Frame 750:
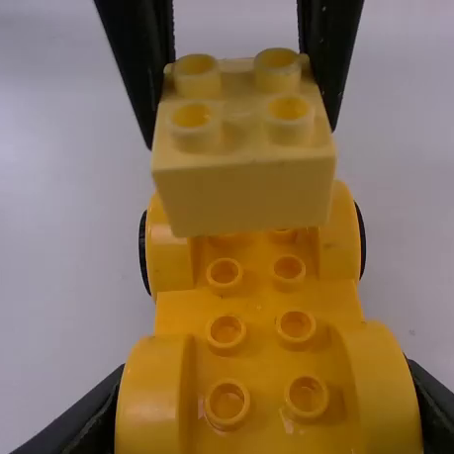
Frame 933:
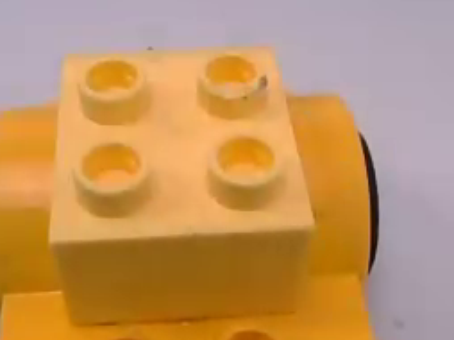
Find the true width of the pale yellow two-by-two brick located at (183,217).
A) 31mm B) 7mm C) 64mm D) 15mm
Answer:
A
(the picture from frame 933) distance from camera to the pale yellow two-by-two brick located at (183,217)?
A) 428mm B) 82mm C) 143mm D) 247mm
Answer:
B
